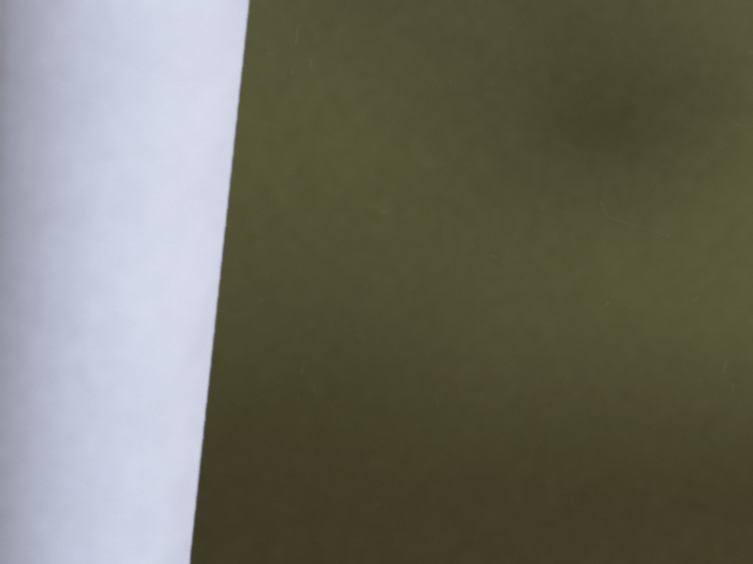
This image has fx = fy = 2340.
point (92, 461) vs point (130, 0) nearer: Point (130, 0).
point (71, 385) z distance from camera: 25.5in.
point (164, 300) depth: 25.1in.
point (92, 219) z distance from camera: 24.0in.
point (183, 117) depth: 23.6in.
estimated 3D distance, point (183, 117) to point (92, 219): 1.5in.
